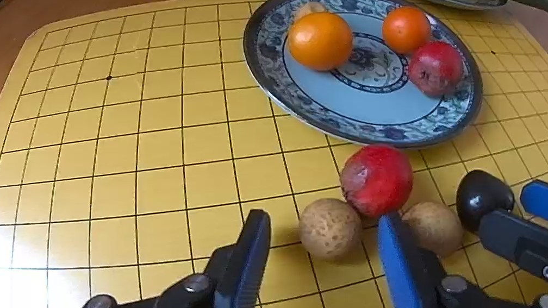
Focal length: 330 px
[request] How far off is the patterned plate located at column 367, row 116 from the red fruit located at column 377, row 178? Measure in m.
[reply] ~0.056 metres
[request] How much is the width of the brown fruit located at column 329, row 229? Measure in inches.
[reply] ~0.9 inches
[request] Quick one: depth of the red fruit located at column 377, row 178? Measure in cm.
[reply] ~12.6 centimetres
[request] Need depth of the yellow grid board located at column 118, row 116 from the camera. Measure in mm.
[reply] ~155 millimetres
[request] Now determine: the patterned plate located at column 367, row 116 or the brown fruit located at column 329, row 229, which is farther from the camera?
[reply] The patterned plate
